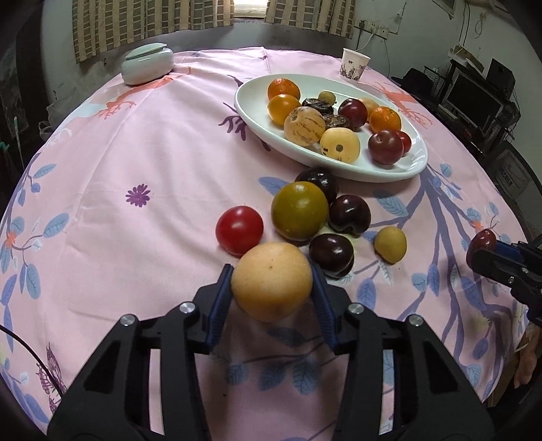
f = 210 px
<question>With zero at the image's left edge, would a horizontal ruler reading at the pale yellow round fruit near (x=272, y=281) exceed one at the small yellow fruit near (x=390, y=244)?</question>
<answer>no</answer>
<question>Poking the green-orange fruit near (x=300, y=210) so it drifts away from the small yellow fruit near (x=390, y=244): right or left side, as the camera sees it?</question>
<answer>right</answer>
